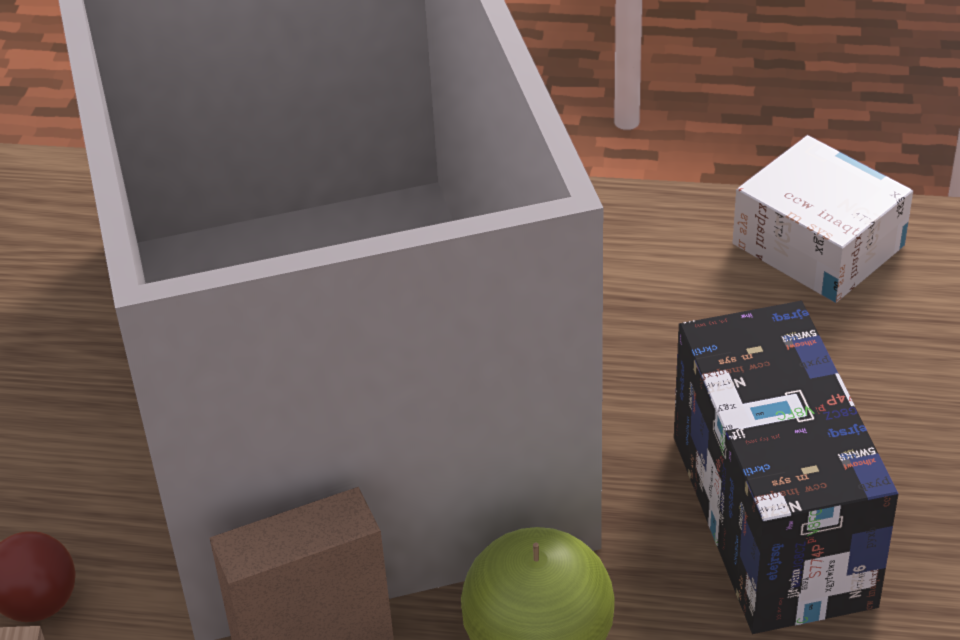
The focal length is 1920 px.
the box at <782, 467> camera range: 85.9 cm
the ball at <34, 576> depth from viewpoint: 89.1 cm
farther item, the spot at <920, 171> vs the spot at <651, 293>: the spot at <920, 171>
measured depth of the spot at <330, 55>: 105.4 cm
the spot at <621, 395> depth (from camera): 101.0 cm
the box at <782, 467> ↔ the spot at <824, 271> distance: 21.4 cm
the spot at <291, 121> camera depth: 107.8 cm
